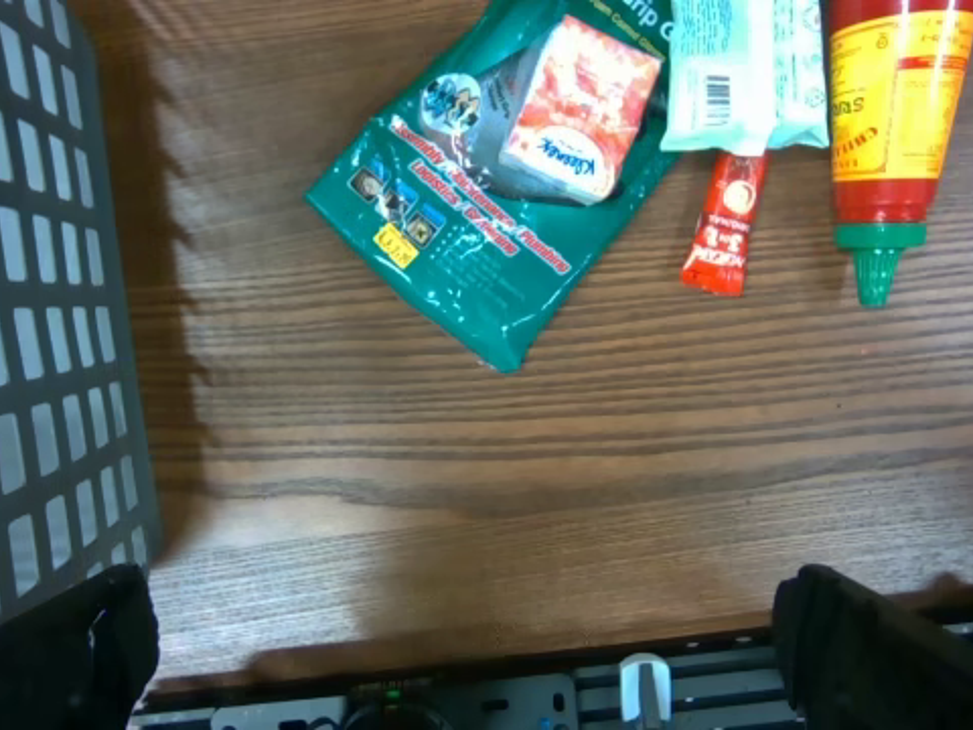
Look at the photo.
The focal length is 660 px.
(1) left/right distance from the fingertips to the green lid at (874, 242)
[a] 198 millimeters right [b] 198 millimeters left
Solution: a
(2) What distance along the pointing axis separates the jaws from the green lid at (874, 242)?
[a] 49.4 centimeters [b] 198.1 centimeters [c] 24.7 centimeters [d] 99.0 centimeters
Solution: c
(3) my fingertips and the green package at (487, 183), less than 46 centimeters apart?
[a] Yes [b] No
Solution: a
